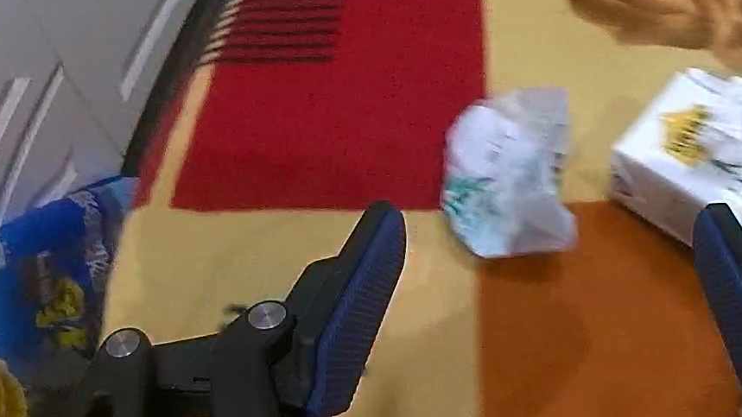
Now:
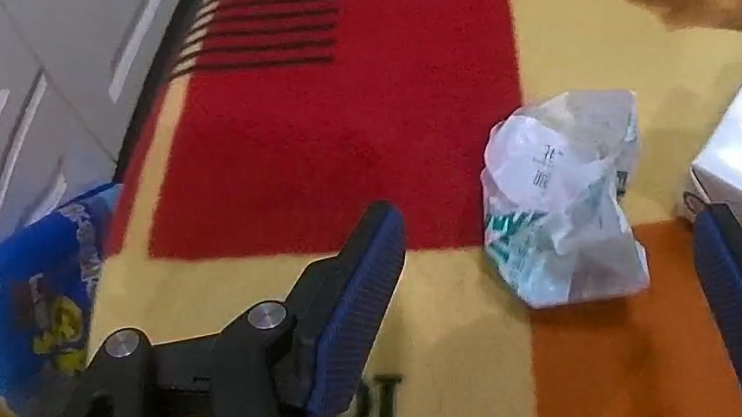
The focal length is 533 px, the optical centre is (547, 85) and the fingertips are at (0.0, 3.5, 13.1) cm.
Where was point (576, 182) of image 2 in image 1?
[519, 159]
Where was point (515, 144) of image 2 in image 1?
[474, 129]
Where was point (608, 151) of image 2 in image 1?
[546, 136]
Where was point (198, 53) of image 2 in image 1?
[221, 47]
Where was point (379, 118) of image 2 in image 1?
[367, 108]
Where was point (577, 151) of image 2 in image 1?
[525, 137]
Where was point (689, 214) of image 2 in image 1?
[621, 196]
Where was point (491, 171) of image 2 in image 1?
[453, 149]
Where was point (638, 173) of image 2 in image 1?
[575, 158]
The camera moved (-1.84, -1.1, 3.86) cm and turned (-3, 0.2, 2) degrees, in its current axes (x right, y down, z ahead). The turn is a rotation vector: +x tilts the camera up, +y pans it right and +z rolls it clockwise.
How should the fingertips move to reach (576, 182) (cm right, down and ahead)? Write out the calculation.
Same point in image 1: (519, 159)
Lens distortion: small
Without the rotation = (519, 159) rotated by (3, -0.2, -2) degrees = (519, 132)
Disparity in x = 519 - 576 = -57 px
Pixels from centre = 519 - 547 = -28 px
Depth = (focal length * move right - pixels from centre * move ahead) / disparity = (533 * (-1.84) - (-28) * 3.86) / (-57) = (-980.72 - (-108.08)) / (-57) = -872.64 / (-57) = 15.3 cm
Right of the camera = (x - centre x) * depth / focal length = (576 - 547) * 15.3 / 533 = 0.8 cm
Down from the camera = (y - centre y) * depth / focal length = (182 - 85) * 15.3 / 533 = 2.8 cm
Offset = (right, down, depth) - fingertips = (0.8, 2.8, 15.3) - (0.0, 3.5, 13.1) = (0.8, -0.7, 2.2) cm
Between the fingers? no
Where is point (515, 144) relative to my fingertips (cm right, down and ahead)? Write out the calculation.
Same point in image 1: (474, 129)
Lens distortion: small
Without the rotation = (474, 129) rotated by (3, -0.2, -2) degrees = (473, 104)
Disparity in x = 473 - 515 = -42 px
Pixels from centre = 473 - 547 = -74 px
Depth = (focal length * move right - pixels from centre * move ahead) / disparity = (533 * (-1.84) - (-74) * 3.86) / (-42) = (-980.72 - (-285.64)) / (-42) = -695.08 / (-42) = 16.5 cm
Right of the camera = (x - centre x) * depth / focal length = (515 - 547) * 16.5 / 533 = -1.0 cm
Down from the camera = (y - centre y) * depth / focal length = (144 - 85) * 16.5 / 533 = 1.8 cm
Offset = (right, down, depth) - fingertips = (-1.0, 1.8, 16.5) - (0.0, 3.5, 13.1) = (-1.0, -1.7, 3.4) cm
Between the fingers? no
